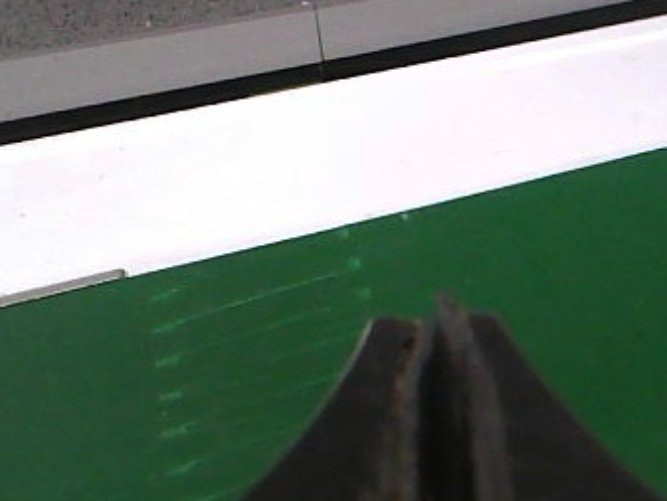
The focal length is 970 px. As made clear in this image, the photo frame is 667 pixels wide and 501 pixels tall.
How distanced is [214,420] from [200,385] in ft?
0.053

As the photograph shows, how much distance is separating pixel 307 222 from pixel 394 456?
41.4 centimetres

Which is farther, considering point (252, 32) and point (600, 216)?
point (252, 32)

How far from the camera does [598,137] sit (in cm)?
51.1

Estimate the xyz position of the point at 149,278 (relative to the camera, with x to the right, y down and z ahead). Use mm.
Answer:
(-70, 10, 387)

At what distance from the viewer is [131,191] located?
52.4 centimetres

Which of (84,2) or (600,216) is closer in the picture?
(600,216)

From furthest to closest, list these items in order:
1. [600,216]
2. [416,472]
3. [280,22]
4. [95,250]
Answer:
[280,22] > [95,250] > [600,216] > [416,472]

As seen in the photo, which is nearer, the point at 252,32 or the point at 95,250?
the point at 95,250

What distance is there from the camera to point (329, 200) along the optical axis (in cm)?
50.2

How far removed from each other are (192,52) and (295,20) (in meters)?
0.060

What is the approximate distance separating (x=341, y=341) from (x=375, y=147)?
19.2cm

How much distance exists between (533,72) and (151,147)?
0.222 meters

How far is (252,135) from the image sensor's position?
1.787ft

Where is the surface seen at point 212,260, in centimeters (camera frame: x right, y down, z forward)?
(-4.7, 0.3, 38.9)

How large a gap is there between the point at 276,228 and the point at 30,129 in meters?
0.172

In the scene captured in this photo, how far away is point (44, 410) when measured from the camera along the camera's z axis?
35.2 centimetres

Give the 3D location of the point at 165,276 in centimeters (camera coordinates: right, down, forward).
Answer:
(-6.4, 0.9, 38.7)

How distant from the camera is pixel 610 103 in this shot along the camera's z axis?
0.529 m

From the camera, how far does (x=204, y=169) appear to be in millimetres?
530

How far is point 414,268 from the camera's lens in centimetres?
37.4

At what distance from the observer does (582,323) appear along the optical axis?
13.62 inches

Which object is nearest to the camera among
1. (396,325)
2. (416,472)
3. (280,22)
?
(416,472)
